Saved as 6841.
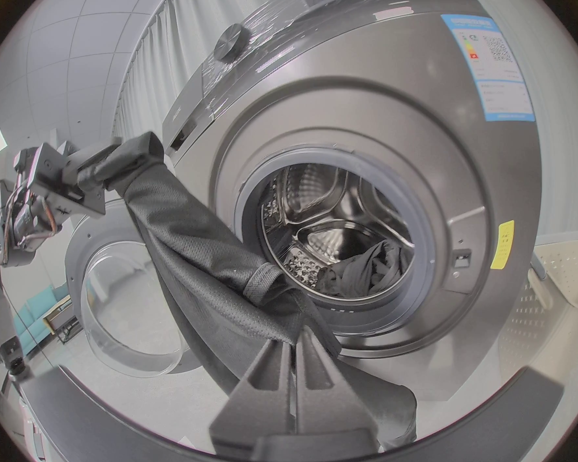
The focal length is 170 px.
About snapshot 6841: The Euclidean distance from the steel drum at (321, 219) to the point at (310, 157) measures 38.1 cm.
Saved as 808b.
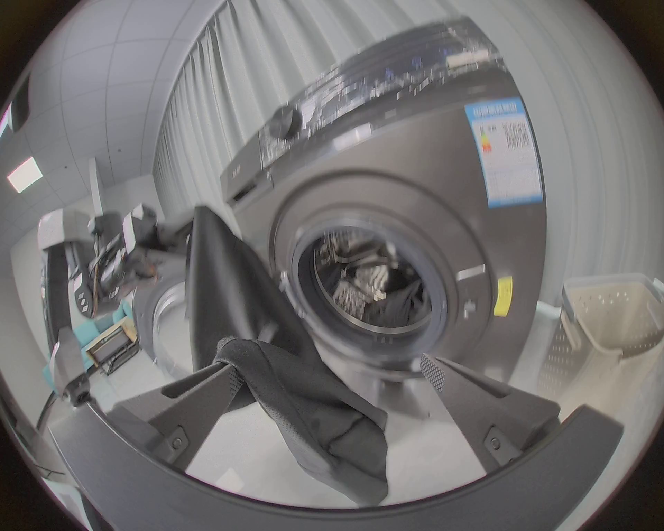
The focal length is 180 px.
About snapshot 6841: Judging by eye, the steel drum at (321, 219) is 55.4 cm from the camera.
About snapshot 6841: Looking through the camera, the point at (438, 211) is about 13.9 cm away.
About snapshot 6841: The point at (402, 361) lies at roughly 22.6 cm from the camera.
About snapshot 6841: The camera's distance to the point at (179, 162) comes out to 32.9 cm.
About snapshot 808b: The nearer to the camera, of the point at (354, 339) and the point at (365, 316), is the point at (354, 339).
